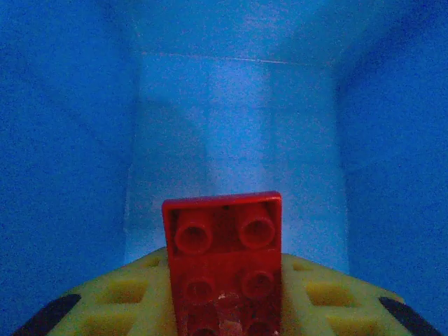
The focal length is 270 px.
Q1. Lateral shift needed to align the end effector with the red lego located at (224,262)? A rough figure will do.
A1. left 1 mm

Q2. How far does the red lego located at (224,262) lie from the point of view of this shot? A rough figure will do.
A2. around 74 mm

